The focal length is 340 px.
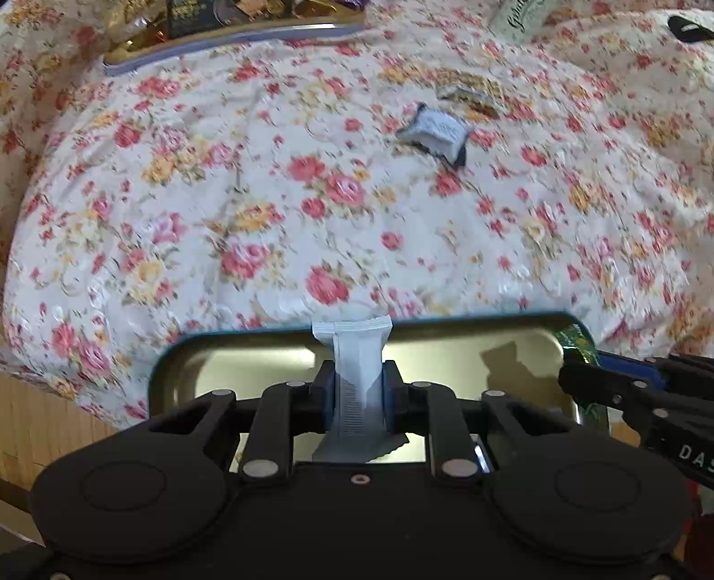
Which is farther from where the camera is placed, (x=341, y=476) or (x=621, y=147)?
(x=621, y=147)

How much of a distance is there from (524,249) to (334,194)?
151 millimetres

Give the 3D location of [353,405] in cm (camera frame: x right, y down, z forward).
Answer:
(-0.2, 4.8, 13.3)

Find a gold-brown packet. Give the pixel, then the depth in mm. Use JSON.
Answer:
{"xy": [472, 92], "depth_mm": 269}

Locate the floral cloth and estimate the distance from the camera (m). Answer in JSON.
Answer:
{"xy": [267, 198], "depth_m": 0.227}

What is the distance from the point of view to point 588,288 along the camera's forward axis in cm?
23.9

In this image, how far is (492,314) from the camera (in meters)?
0.207

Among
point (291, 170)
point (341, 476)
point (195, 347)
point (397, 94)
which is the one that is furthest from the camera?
point (397, 94)

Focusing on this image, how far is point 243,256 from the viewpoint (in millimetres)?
212

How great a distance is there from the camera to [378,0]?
34.6cm

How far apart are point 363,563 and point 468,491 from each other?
0.025 m

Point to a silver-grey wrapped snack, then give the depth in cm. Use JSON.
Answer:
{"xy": [434, 130], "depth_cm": 23.6}

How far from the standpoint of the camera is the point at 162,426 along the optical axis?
7.4 cm

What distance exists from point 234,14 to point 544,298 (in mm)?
395

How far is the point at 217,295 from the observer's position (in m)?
0.201

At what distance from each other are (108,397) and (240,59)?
33.0 centimetres

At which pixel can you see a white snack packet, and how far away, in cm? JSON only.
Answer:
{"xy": [353, 357], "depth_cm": 15.0}

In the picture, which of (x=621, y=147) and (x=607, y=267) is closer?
(x=607, y=267)

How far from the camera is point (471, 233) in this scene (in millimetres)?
240

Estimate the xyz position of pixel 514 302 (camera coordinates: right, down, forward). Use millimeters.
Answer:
(114, 9, 226)

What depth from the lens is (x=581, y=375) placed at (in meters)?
0.137

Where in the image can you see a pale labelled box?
(516, 15)
